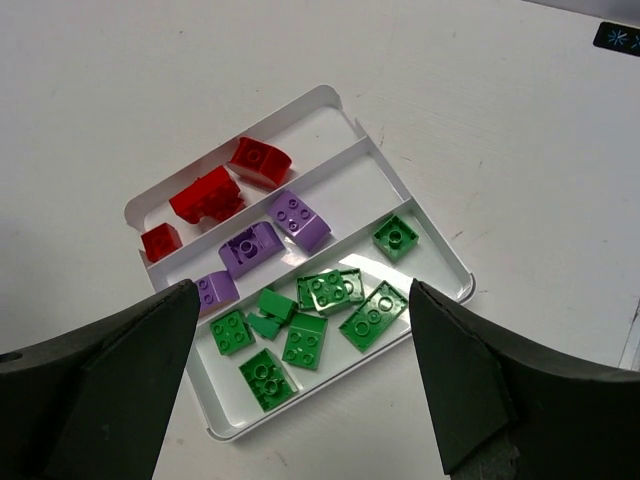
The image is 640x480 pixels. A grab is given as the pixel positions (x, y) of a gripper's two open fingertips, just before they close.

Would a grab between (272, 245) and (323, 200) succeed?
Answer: Yes

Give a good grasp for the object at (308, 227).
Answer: [[282, 244], [318, 206]]

